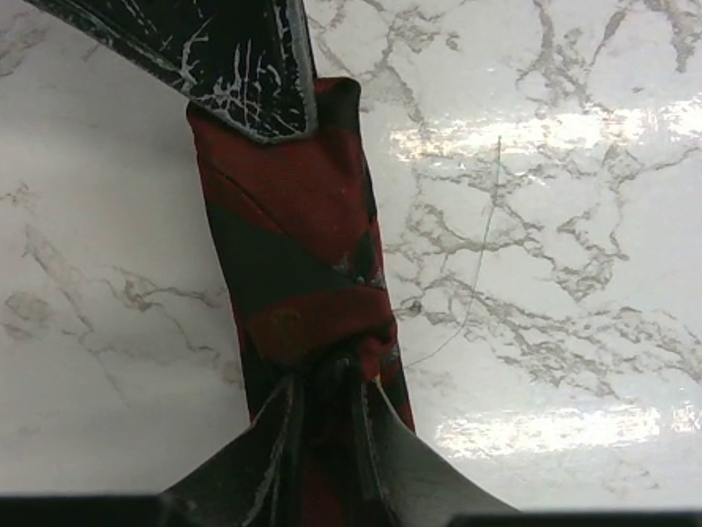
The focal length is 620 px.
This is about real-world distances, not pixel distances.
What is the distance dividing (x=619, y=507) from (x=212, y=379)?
0.363 ft

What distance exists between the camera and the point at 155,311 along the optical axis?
0.514ft

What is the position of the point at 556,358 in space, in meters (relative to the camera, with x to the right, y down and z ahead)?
(0.052, 0.024, 0.156)

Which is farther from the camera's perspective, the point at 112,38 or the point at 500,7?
the point at 500,7

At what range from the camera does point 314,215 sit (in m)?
0.122

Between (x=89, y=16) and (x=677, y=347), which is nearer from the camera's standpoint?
(x=89, y=16)

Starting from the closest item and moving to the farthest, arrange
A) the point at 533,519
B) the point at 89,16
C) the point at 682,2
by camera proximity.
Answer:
the point at 533,519 → the point at 89,16 → the point at 682,2

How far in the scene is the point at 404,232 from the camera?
156mm

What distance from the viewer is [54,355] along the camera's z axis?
157 millimetres

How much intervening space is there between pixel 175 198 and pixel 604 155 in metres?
0.107

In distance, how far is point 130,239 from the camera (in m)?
0.156

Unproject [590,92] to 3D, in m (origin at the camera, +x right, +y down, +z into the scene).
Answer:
(0.058, -0.041, 0.155)

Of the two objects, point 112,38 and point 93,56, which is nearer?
point 112,38

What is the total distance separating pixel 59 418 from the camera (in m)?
0.157

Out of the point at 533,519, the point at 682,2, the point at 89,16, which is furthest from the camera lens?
the point at 682,2

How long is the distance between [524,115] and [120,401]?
0.125 m

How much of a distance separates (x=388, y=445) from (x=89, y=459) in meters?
0.099

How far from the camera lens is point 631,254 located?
156mm

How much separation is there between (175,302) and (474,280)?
0.248ft

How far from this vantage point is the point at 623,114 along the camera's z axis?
0.508 ft

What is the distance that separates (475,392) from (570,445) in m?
0.028

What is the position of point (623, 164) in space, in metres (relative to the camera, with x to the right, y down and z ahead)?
(0.067, -0.024, 0.155)

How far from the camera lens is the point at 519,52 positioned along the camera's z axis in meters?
0.155
